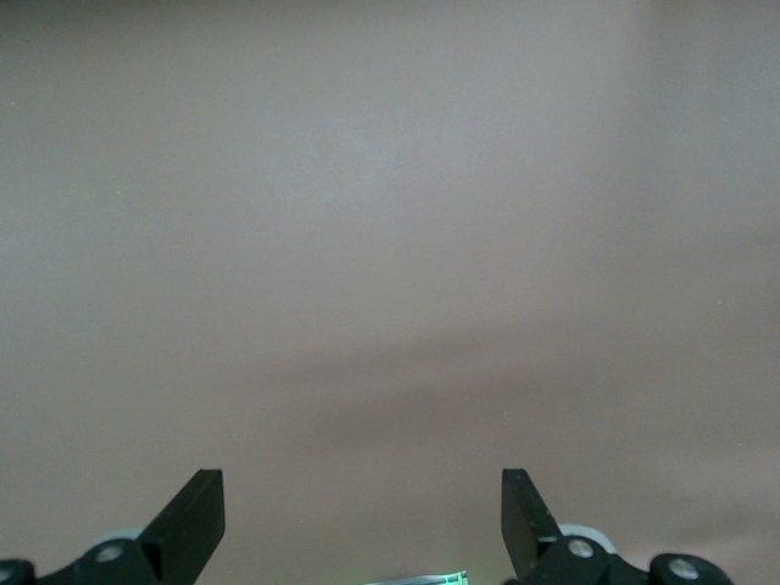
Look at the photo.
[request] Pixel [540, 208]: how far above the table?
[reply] ~0.0 centimetres.
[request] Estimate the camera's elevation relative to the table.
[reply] ~64.2 centimetres.
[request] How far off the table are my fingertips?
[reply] ~49.0 centimetres.
